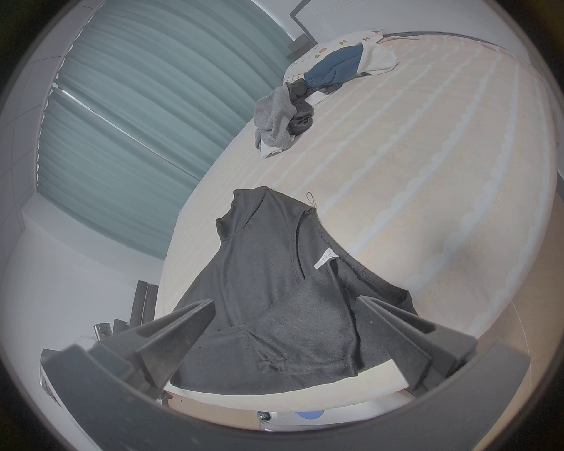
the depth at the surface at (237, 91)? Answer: Approx. 1060 millimeters
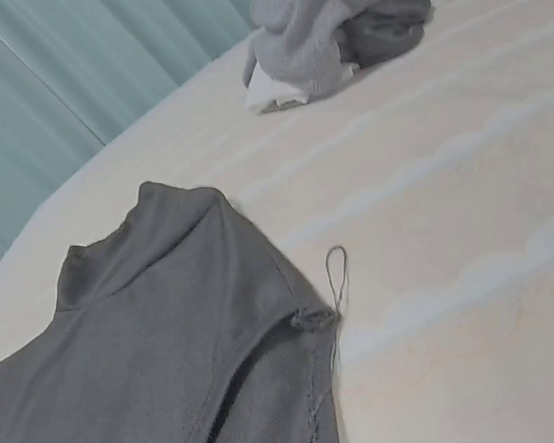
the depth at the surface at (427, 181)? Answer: Approx. 177 millimeters
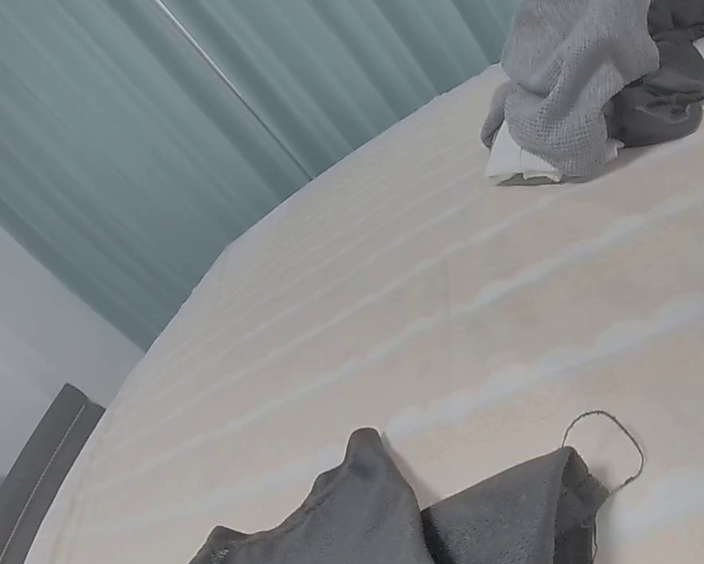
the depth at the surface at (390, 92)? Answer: Approx. 1423 millimeters
